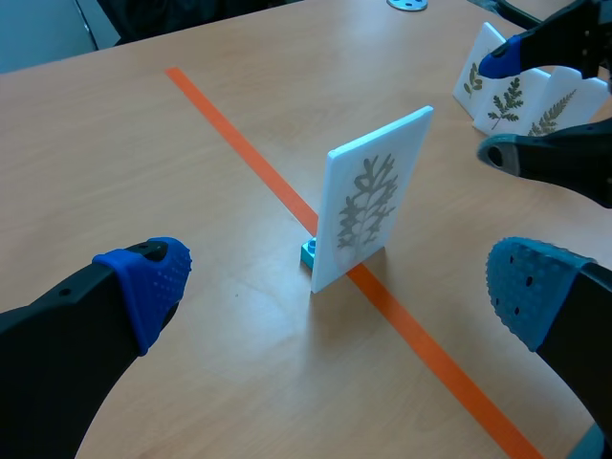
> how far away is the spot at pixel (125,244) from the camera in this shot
0.338 metres
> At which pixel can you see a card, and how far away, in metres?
(373,196), 0.268 metres
